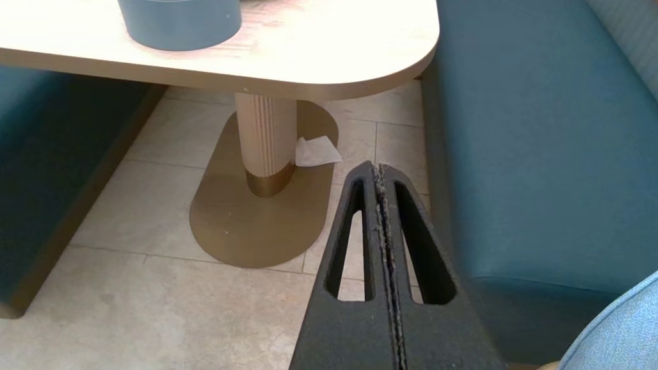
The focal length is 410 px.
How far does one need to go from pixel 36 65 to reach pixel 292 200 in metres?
0.813

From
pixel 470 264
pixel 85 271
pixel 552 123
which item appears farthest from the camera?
pixel 85 271

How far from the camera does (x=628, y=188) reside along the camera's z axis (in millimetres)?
711

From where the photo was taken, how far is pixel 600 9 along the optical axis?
119.2 centimetres

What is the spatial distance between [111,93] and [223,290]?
0.604 metres

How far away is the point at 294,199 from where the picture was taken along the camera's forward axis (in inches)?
46.67

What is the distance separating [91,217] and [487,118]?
1.027 m

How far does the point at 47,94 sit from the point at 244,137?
0.426 metres

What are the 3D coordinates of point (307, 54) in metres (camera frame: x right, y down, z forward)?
(-0.021, -0.131, 0.417)

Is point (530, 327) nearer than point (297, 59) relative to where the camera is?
No

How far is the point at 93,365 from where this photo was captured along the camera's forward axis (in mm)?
883

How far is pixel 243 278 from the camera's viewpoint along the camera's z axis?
1.026m

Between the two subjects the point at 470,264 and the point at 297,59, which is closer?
the point at 297,59

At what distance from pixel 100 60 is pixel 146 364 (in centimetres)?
72.7

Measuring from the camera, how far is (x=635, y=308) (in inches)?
11.32

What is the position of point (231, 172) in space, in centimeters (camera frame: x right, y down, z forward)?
(-29.3, -3.7, 124.9)

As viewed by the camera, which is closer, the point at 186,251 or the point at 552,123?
the point at 552,123

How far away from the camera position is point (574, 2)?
47.35 inches

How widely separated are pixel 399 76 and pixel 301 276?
0.709 meters

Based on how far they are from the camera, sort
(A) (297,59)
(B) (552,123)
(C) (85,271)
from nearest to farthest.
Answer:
(A) (297,59) < (B) (552,123) < (C) (85,271)

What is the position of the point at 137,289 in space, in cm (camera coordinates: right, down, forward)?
(-46.3, 25.3, 99.2)

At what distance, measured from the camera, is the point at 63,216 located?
1.001 metres

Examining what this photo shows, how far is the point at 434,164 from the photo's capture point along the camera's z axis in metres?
0.979
